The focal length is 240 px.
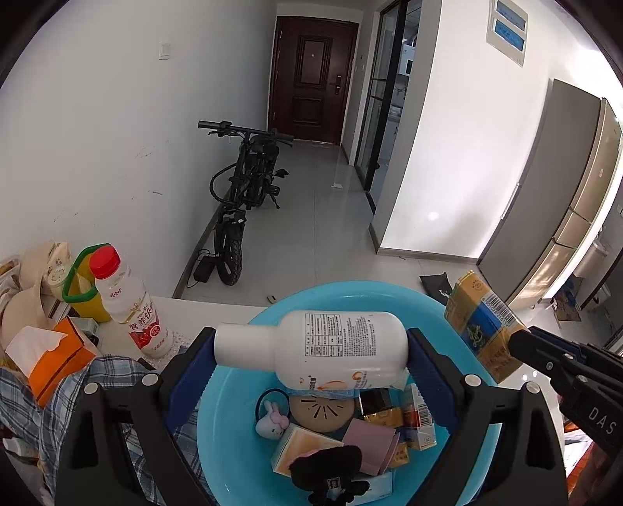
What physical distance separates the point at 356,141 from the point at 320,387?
3219 millimetres

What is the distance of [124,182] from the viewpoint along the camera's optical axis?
26.01 inches

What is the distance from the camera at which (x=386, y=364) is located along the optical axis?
3.68 inches

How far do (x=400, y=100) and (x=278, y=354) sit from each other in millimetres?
2461

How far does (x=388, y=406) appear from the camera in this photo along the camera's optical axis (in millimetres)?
250

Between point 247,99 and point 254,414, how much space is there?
2.712 m

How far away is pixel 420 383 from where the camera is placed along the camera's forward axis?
85mm

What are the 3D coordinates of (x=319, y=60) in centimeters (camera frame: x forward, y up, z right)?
(263.3, 305.3, 11.9)

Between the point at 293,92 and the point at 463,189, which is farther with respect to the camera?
the point at 293,92

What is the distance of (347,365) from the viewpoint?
0.093 m

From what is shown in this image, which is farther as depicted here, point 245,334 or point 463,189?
point 463,189

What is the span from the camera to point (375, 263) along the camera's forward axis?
5.337ft

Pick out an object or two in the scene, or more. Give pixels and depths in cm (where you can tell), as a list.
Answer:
- orange tissue box [55,358]
- plaid cloth [97,374]
- electric bike [245,187]
- red-capped milk bottle [129,308]: 22.1 cm
- white lotion bottle [331,346]: 9.5 cm
- blue plastic basin [402,301]: 24.5 cm

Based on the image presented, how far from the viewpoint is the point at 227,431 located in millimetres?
166

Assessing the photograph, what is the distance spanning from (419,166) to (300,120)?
2.869m

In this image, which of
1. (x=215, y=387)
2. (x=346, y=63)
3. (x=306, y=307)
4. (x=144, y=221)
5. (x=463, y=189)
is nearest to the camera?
(x=215, y=387)

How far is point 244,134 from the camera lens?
3.190ft

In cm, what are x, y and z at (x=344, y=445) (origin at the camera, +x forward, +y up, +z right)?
(20.9, -20.3, 3.7)
